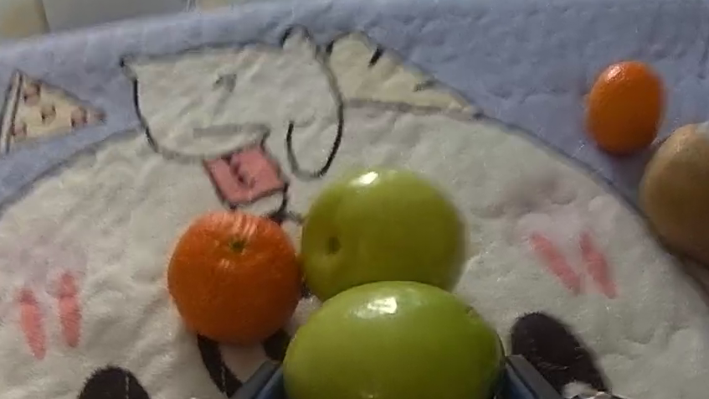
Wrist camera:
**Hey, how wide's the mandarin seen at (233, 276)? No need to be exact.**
0.04 metres

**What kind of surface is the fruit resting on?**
A soft fabric with cartoon drawings

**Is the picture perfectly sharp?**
No, it looks somewhat soft and blurry, especially around the edges of some of the fruit.

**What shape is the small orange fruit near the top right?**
Oval

